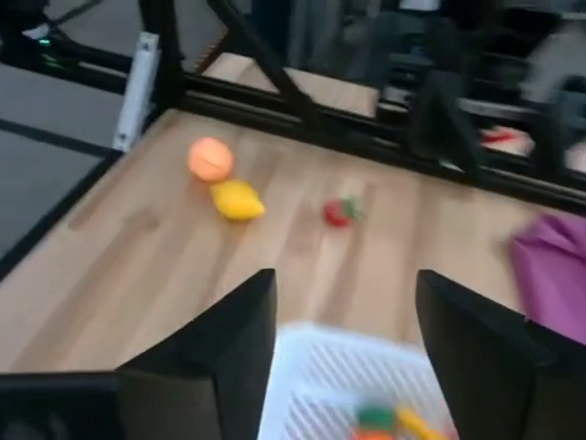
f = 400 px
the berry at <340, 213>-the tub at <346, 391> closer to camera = The tub
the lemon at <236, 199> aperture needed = 1.9 in
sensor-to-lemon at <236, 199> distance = 17.1 in
